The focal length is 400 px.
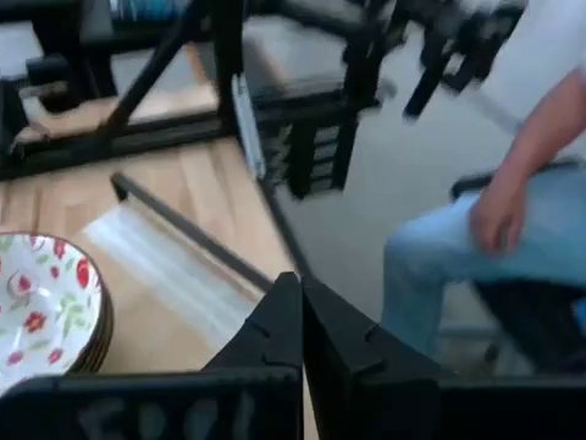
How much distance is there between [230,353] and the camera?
0.208ft

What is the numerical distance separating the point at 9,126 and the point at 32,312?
0.244 metres

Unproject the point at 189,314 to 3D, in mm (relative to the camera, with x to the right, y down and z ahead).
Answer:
(-80, 73, 299)

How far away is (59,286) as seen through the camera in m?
0.241

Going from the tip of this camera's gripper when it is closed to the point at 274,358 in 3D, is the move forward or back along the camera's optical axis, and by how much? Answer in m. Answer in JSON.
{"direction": "back", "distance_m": 0.047}

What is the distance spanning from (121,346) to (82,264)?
0.084m

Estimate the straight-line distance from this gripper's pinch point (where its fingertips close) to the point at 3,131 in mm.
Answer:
414

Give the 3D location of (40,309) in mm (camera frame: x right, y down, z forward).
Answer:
(-164, 58, 244)

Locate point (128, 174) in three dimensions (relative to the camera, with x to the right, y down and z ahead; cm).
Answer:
(-26.3, -7.3, 61.7)

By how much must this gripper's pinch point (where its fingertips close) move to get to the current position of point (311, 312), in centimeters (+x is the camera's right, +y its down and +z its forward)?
(0.1, 0.0, -2.4)

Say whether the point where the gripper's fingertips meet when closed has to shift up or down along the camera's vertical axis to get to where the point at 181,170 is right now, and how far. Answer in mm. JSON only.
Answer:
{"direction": "up", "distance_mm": 100}

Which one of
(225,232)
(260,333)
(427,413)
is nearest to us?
(427,413)

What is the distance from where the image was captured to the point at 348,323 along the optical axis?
7.7cm

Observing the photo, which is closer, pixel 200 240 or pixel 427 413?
pixel 427 413

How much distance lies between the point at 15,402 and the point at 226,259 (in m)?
0.284

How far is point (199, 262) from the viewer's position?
32.5 cm

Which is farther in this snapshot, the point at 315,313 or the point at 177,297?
the point at 177,297

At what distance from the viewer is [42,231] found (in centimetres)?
52.1

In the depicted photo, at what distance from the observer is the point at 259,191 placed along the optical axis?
2.019 ft

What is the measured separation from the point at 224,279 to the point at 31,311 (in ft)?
0.445

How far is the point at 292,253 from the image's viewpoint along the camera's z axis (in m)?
0.539

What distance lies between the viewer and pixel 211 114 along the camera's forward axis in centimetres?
69.6

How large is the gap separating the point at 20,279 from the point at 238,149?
1.563 ft

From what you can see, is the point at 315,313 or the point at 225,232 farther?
the point at 225,232

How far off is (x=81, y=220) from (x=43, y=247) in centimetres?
33.9

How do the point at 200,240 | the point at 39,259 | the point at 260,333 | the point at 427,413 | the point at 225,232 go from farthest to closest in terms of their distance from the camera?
1. the point at 225,232
2. the point at 200,240
3. the point at 39,259
4. the point at 260,333
5. the point at 427,413

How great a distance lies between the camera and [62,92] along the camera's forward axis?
45.2 centimetres
